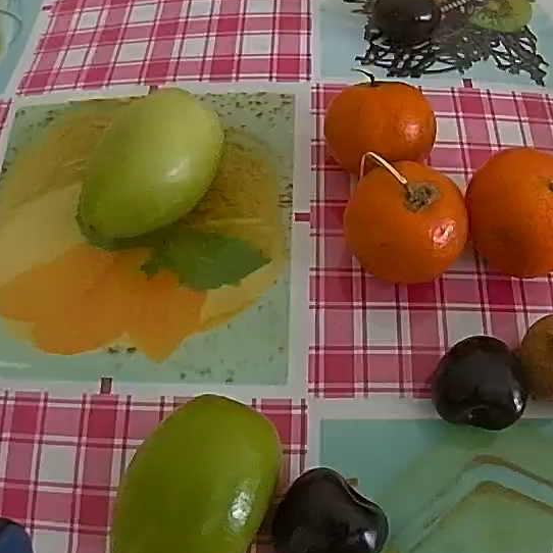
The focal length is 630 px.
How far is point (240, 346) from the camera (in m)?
0.187
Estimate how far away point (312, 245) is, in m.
0.198
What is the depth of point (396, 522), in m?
0.165
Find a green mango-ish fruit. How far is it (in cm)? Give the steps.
Pixel: (194, 493)
Endpoints: (125, 468), (255, 533)
Apparent span = √((255 - 125)² + (533 - 468)²) = 145 px
Real span ≈ 3.5 cm
Depth = focal length × real span / apparent span = 630 × 3.5 / 145 = 15.2 cm
